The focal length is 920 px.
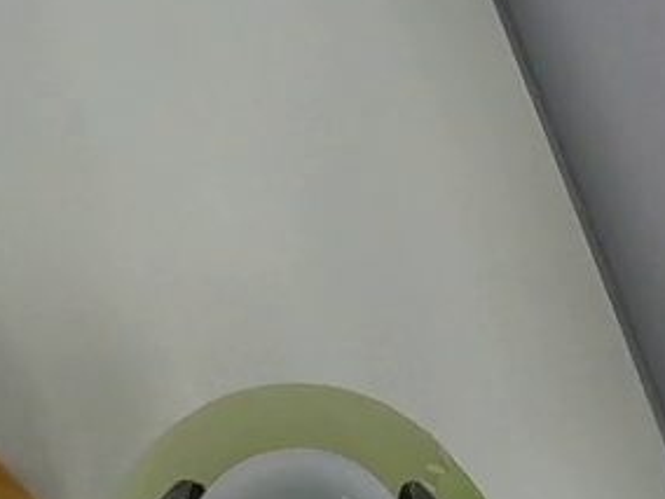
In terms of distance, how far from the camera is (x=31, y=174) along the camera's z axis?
57.0 cm

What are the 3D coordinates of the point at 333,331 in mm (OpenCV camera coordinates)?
(1, 50, 557)

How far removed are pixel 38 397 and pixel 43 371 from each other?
15 mm

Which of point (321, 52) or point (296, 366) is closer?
point (296, 366)

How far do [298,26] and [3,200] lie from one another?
0.735ft

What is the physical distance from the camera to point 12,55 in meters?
0.599

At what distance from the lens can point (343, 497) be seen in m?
0.116

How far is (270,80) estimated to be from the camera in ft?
2.021

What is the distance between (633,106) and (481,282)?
0.140 meters

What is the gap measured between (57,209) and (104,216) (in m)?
0.028

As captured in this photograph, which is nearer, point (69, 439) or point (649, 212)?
point (69, 439)

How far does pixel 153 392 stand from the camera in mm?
530

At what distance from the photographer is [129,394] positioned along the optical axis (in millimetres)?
528

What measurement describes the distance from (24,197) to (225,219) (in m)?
0.123

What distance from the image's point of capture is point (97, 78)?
601 mm

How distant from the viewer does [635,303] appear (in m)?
0.616

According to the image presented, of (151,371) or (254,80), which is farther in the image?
(254,80)

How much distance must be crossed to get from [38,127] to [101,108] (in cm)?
4.1

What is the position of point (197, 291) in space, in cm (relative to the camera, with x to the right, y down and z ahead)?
(-8.1, 2.6, 55.6)

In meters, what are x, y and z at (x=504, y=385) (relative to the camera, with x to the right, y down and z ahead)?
(0.106, 0.084, 0.559)

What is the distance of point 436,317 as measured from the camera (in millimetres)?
569
